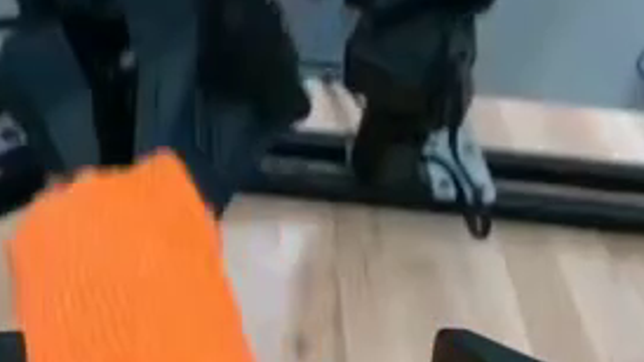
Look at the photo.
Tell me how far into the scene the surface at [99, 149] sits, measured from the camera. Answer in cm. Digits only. 18.1
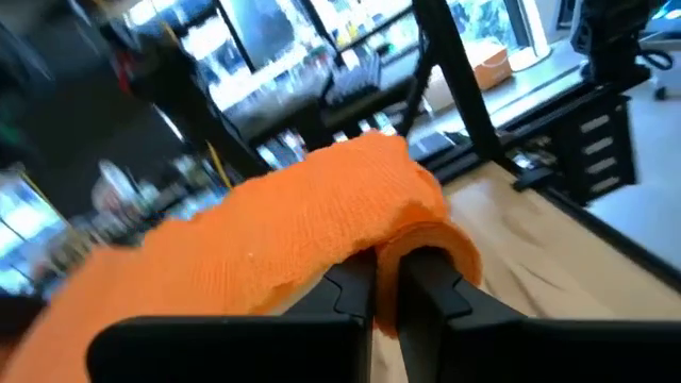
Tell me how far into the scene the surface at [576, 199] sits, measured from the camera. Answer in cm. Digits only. 63.7
